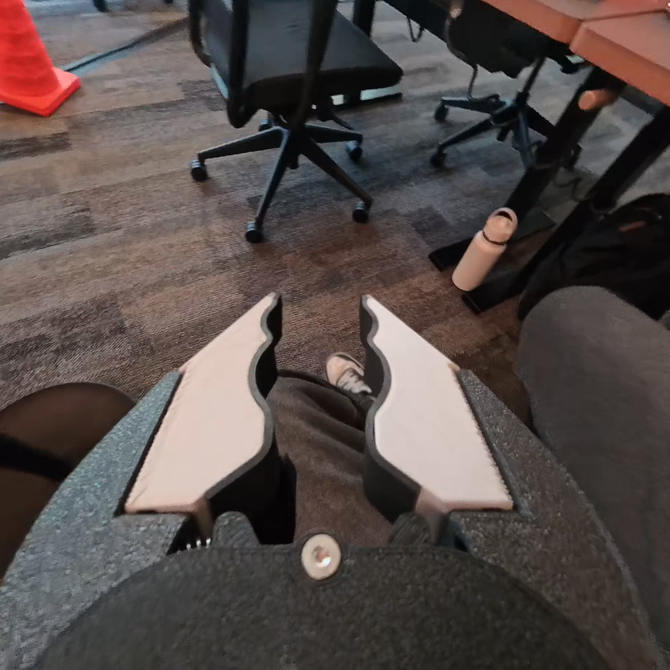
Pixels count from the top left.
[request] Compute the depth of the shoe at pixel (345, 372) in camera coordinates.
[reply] Maybe 88.9 centimetres.
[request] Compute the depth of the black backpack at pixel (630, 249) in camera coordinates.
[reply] Maybe 80.4 centimetres.
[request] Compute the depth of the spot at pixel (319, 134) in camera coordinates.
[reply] Maybe 124.2 centimetres.
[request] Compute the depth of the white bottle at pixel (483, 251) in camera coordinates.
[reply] Maybe 100.0 centimetres.
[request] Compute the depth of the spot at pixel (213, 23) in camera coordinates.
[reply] Maybe 86.5 centimetres.
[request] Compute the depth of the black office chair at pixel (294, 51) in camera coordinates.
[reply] Maybe 89.8 centimetres.
